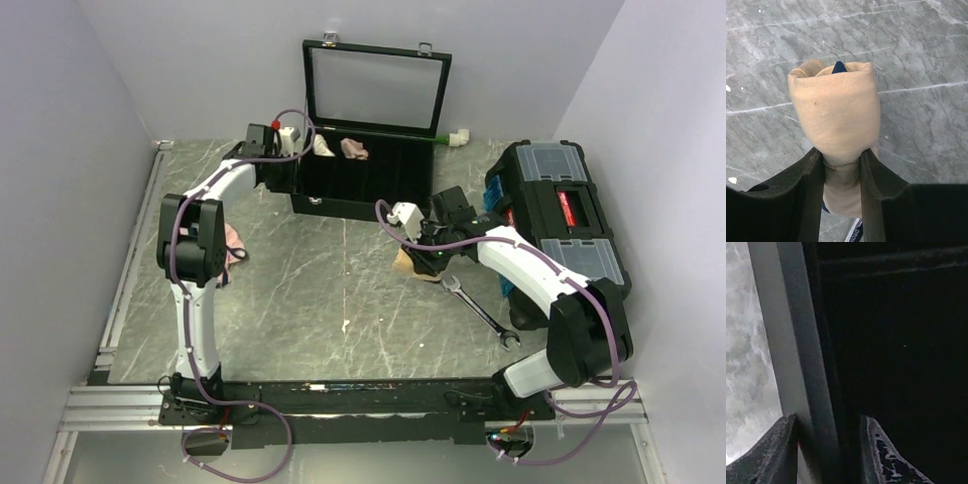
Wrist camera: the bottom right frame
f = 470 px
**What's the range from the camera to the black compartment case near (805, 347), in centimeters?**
11.2

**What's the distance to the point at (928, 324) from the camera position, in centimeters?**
18.8

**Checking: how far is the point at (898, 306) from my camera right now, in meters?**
0.184

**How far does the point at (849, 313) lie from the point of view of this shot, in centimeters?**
17.8

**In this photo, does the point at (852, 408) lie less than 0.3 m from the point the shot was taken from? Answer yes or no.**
yes

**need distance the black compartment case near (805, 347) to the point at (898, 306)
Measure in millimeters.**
81

